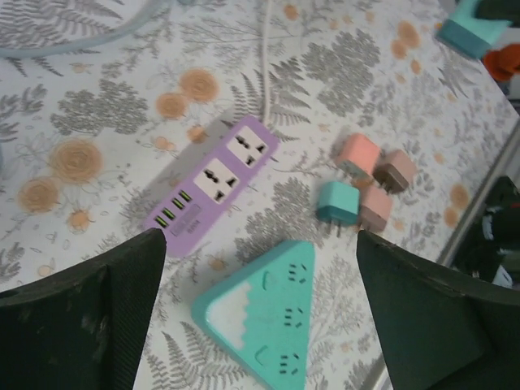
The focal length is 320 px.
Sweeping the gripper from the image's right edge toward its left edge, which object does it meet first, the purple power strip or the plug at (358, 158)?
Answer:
The plug
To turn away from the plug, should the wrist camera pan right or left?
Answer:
Left
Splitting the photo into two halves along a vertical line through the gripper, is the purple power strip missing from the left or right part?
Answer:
Right
